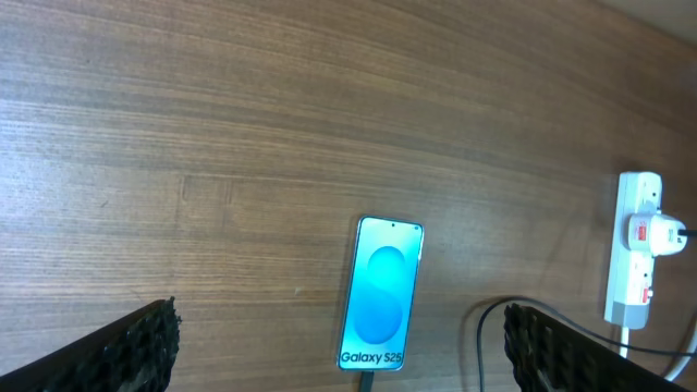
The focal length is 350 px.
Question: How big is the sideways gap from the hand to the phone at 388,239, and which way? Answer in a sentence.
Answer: Laterally, the phone at 388,239 lies away from the gripper tips by 3.8 centimeters right.

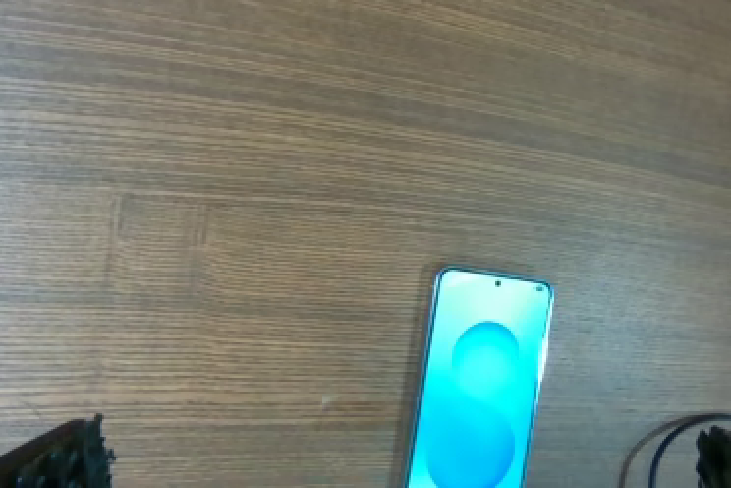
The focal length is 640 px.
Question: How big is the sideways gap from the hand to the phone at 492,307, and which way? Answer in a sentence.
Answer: Laterally, the phone at 492,307 lies away from the gripper tips by 4.0 centimeters right.

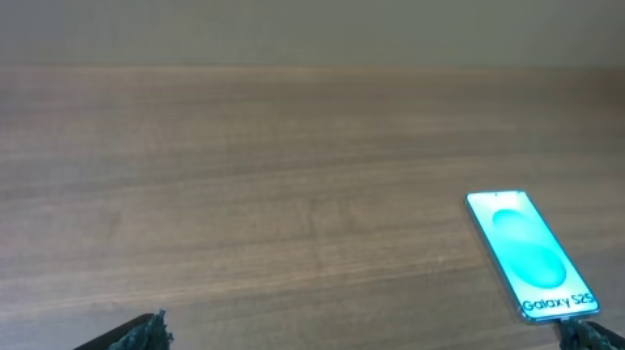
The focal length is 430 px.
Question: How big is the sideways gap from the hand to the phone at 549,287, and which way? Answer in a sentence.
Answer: Laterally, the phone at 549,287 lies away from the gripper tips by 14.8 centimeters right.

